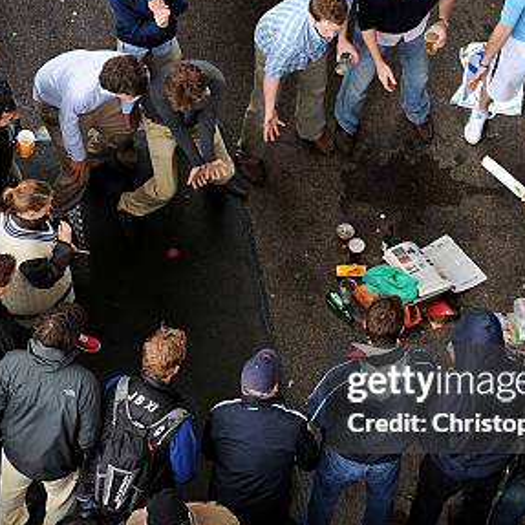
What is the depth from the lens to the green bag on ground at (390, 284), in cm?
915.6
